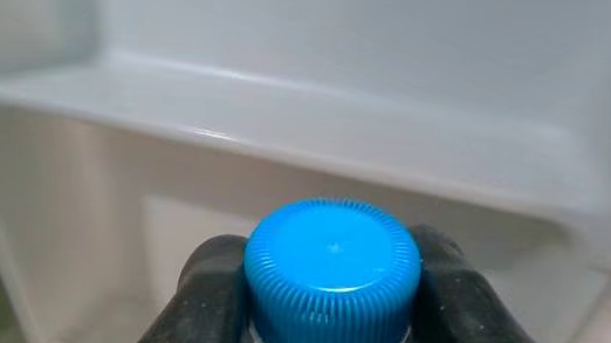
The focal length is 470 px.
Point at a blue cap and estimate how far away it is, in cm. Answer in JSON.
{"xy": [333, 269], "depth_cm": 7.5}
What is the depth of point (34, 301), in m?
0.346
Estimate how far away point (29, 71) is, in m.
0.257
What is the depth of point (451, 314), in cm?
6.6
